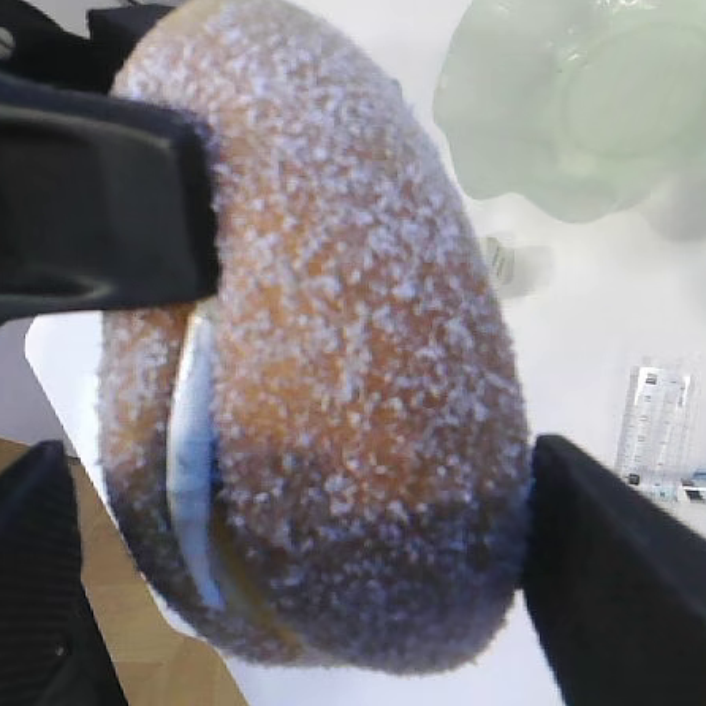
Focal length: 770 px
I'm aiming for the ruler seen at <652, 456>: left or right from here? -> right
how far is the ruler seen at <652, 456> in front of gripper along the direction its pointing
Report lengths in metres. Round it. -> 0.22m
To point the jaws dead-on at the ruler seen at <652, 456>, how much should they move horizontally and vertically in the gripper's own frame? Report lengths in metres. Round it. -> right: 0.18m; down: 0.16m
